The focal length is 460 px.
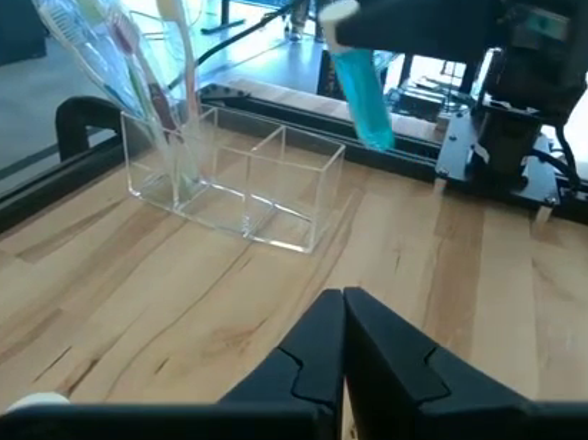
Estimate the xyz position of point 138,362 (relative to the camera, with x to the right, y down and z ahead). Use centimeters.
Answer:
(-9.4, 8.6, 28.0)

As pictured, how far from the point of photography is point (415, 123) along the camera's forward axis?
0.634 metres

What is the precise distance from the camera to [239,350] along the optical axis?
29.4 centimetres

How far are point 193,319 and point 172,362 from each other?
1.45 inches

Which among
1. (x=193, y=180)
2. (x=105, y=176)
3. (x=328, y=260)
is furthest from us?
(x=105, y=176)

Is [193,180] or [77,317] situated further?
[193,180]

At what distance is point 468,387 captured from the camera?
6.1 centimetres

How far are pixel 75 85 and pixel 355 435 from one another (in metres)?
3.098

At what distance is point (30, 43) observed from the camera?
310.4 cm

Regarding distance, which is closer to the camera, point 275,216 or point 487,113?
point 275,216

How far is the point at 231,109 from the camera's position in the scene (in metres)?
0.602

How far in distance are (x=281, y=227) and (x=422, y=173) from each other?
0.190m

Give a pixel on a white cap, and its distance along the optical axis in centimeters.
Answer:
(338, 15), 24.4 centimeters

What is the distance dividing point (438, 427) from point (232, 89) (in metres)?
0.615

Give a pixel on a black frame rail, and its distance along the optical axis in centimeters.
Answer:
[341, 129], 57.5 centimeters

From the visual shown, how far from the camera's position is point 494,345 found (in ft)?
1.045

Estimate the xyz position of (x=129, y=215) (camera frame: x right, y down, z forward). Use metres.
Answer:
(-0.142, -0.004, 0.403)

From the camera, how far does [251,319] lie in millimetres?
318

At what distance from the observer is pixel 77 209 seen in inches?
15.85
